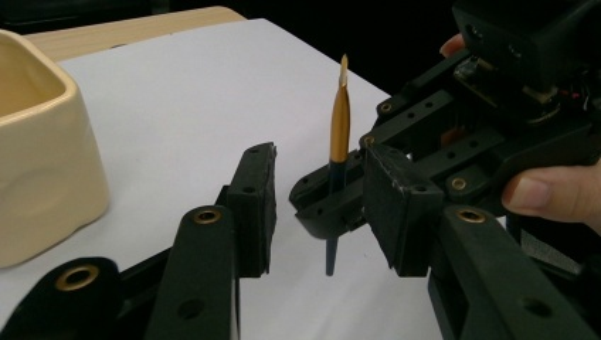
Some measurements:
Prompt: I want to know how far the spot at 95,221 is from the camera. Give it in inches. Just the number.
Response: 9

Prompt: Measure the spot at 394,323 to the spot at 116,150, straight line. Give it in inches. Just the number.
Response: 11

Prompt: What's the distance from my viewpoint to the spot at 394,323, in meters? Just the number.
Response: 0.24

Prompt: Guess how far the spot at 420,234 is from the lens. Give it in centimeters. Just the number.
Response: 8

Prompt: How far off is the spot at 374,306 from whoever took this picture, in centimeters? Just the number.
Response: 25

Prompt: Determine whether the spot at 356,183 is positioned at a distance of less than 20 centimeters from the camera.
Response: yes

